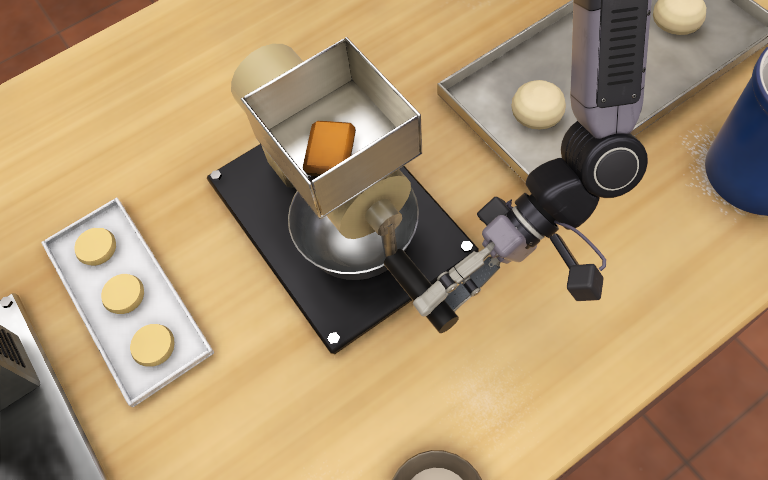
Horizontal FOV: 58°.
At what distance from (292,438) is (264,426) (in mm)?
32

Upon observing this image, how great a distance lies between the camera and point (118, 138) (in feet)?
2.942

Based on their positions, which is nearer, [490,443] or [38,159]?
[490,443]

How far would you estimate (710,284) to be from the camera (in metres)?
0.749

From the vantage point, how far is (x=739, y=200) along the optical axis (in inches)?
30.51

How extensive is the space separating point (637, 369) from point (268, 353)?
0.384 m

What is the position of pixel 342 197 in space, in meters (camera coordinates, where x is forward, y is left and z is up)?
(0.591, 0.035, 0.036)

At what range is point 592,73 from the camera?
552mm

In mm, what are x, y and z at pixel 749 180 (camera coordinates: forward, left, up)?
(743, -389, 63)

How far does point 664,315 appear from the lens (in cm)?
73.7

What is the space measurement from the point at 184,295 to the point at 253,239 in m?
0.099

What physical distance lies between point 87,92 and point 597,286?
0.717 meters

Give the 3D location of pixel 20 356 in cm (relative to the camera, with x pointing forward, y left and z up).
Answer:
(72.1, 37.5, -12.0)

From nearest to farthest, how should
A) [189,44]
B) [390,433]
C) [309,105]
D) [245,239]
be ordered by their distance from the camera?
1. [309,105]
2. [390,433]
3. [245,239]
4. [189,44]

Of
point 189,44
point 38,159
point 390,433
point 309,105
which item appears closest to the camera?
point 309,105

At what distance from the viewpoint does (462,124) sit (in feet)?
2.850

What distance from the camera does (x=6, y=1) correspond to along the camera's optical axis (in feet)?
7.648

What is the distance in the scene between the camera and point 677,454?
60.02 inches

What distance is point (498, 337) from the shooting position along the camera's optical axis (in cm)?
73.9

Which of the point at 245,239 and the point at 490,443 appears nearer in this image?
the point at 490,443

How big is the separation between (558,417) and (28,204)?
2.199ft

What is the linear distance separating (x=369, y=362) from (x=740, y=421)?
117.5 centimetres
